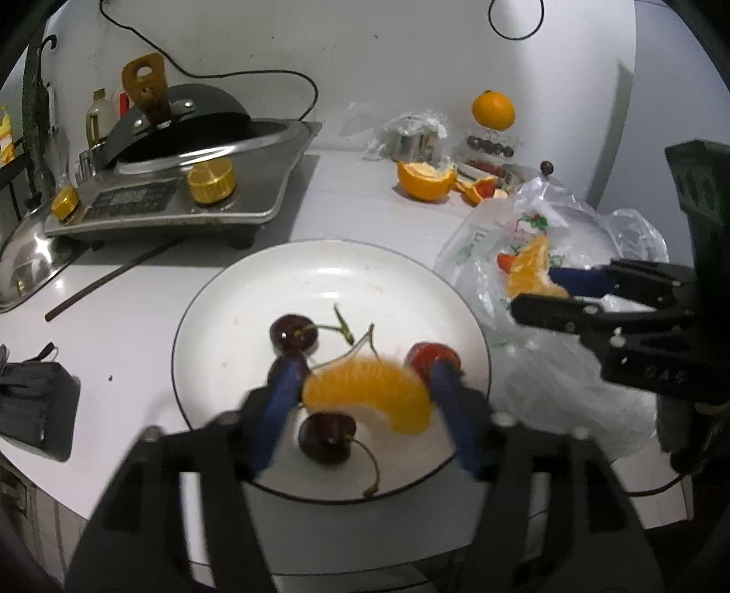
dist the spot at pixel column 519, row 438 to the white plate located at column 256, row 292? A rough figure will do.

18 centimeters

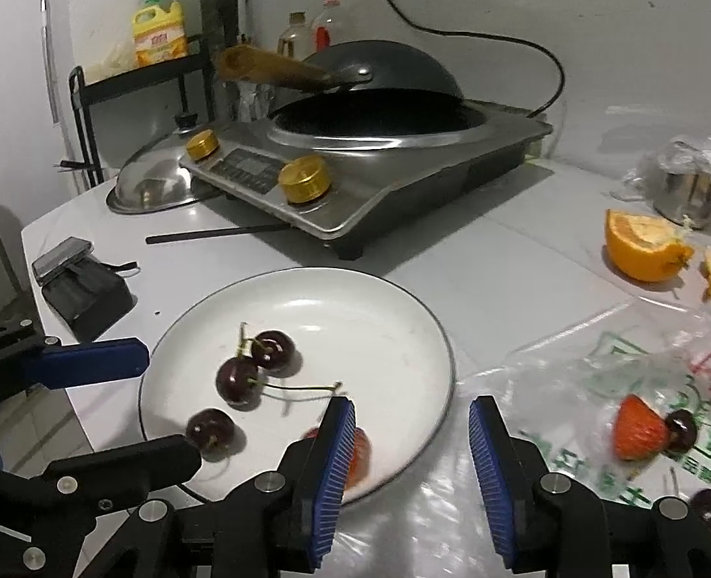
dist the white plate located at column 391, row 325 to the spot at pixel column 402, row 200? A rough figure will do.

13 centimeters

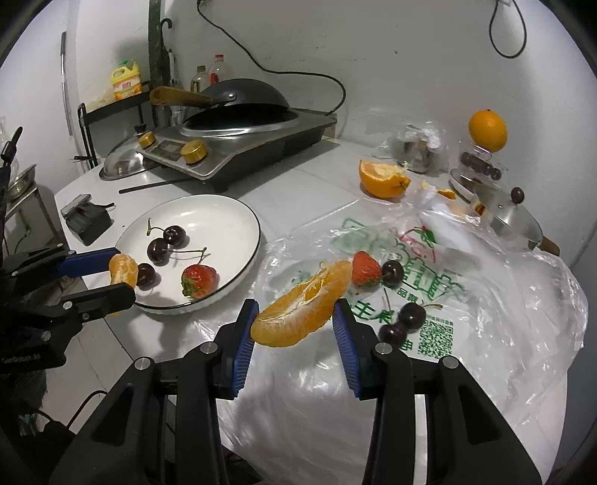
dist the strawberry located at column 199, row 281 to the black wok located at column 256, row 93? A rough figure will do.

48 centimeters

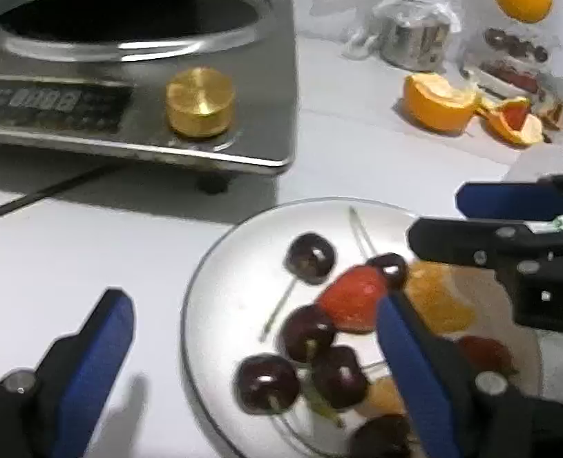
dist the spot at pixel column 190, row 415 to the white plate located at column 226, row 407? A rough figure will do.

3 centimeters

